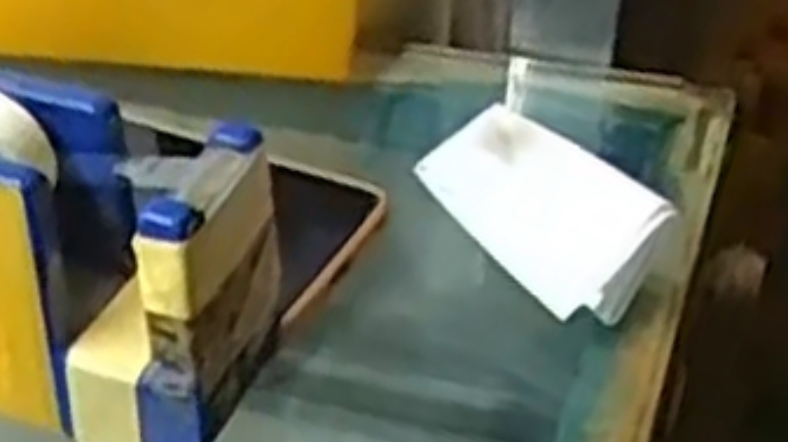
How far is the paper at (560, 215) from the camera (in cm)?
41.8
